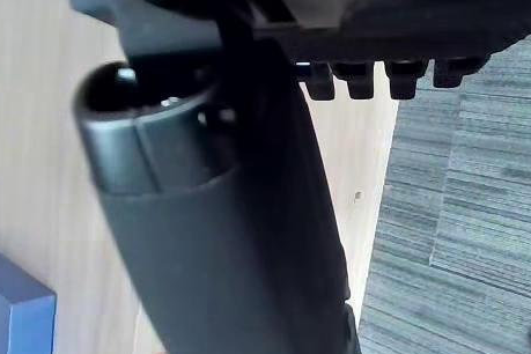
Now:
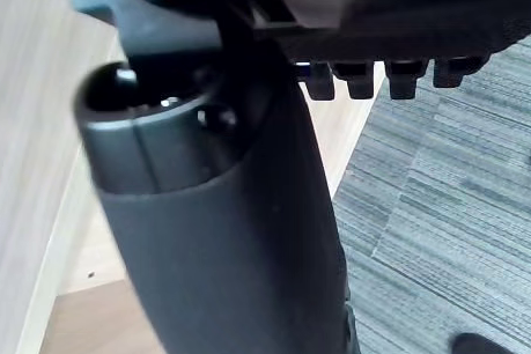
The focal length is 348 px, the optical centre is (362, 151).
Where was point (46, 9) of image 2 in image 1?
hidden
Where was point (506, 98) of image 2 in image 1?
[527, 79]
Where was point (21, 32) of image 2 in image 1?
hidden
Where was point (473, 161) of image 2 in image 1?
[509, 148]
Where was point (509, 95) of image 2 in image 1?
[529, 75]
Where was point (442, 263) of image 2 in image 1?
[503, 256]
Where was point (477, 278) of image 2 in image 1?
out of view
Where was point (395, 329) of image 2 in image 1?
[470, 333]
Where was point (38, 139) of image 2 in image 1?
hidden
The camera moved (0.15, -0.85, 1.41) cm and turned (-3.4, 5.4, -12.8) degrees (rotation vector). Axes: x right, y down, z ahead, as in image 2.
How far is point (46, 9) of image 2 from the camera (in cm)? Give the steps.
In image 1: hidden, so can't triangulate
Depth by eye ≈ 26.6 cm
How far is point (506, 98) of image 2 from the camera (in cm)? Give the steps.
In image 1: (527, 79)
Lens distortion: small
Corrected for the turn = (527, 79) rotated by (3.4, -5.4, 12.8) degrees = (504, 95)
Parallax in y = 95 − 98 = -3 px, too small to triangulate
Depth by eye ≈ 57.0 cm
